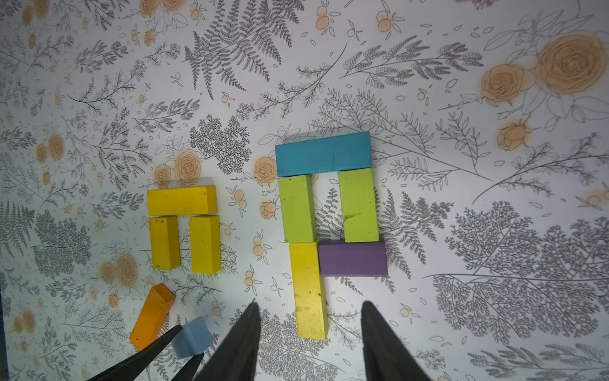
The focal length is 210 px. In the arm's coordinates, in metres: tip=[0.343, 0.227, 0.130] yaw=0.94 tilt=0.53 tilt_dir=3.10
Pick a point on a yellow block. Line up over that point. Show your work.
Yellow block: pixel (310, 290)
Going straight down, the gripper lands at: (343, 249)
Offset right in the image ≈ -0.031 m
Offset up in the image ≈ -0.040 m
Image right, in the arm's axes = (cos(yaw), sin(yaw)) = (cos(0.94), sin(0.94)) = (0.590, 0.808)
Image up, in the arm's axes = (-sin(yaw), cos(yaw)) = (-0.808, 0.590)
Move = offset right · image right + offset up · image up = -0.031 · (0.590, 0.808) + (-0.040) · (-0.808, 0.590) = (0.014, -0.049) m
Goal = tip + move = (0.343, 0.227) + (0.014, -0.049) = (0.357, 0.178) m
Distance to move = √(0.014² + (-0.049)²) = 0.051 m
Lined up before the move (within 0.02 m)? 0.051 ≥ 0.02, so no
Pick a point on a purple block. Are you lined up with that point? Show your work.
Purple block: pixel (352, 257)
Going straight down, the gripper lands at: (343, 249)
Offset right in the image ≈ 0.008 m
Offset up in the image ≈ -0.006 m
Image right, in the arm's axes = (cos(yaw), sin(yaw)) = (cos(0.94), sin(0.94)) = (0.590, 0.808)
Image up, in the arm's axes = (-sin(yaw), cos(yaw)) = (-0.808, 0.590)
Move = offset right · image right + offset up · image up = 0.008 · (0.590, 0.808) + (-0.006) · (-0.808, 0.590) = (0.010, 0.003) m
Goal = tip + move = (0.343, 0.227) + (0.010, 0.003) = (0.353, 0.230) m
Distance to move = √(0.010² + 0.003²) = 0.010 m
Lined up (within 0.02 m)? 0.010 < 0.02, so yes
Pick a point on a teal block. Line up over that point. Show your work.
Teal block: pixel (322, 154)
Going straight down, the gripper lands at: (343, 249)
Offset right in the image ≈ -0.019 m
Offset up in the image ≈ 0.080 m
Image right, in the arm's axes = (cos(yaw), sin(yaw)) = (cos(0.94), sin(0.94)) = (0.590, 0.808)
Image up, in the arm's axes = (-sin(yaw), cos(yaw)) = (-0.808, 0.590)
Move = offset right · image right + offset up · image up = -0.019 · (0.590, 0.808) + 0.080 · (-0.808, 0.590) = (-0.076, 0.032) m
Goal = tip + move = (0.343, 0.227) + (-0.076, 0.032) = (0.267, 0.259) m
Distance to move = √((-0.076)² + 0.032²) = 0.082 m
Lined up before the move (within 0.02 m)? 0.082 ≥ 0.02, so no
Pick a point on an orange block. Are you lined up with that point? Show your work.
Orange block: pixel (152, 315)
Going straight down, the gripper lands at: (343, 249)
Offset right in the image ≈ -0.238 m
Offset up in the image ≈ -0.101 m
Image right, in the arm's axes = (cos(yaw), sin(yaw)) = (cos(0.94), sin(0.94)) = (0.590, 0.808)
Image up, in the arm's axes = (-sin(yaw), cos(yaw)) = (-0.808, 0.590)
Move = offset right · image right + offset up · image up = -0.238 · (0.590, 0.808) + (-0.101) · (-0.808, 0.590) = (-0.059, -0.252) m
Goal = tip + move = (0.343, 0.227) + (-0.059, -0.252) = (0.284, -0.025) m
Distance to move = √((-0.059)² + (-0.252)²) = 0.259 m
Lined up (within 0.02 m)? 0.259 ≥ 0.02, so no
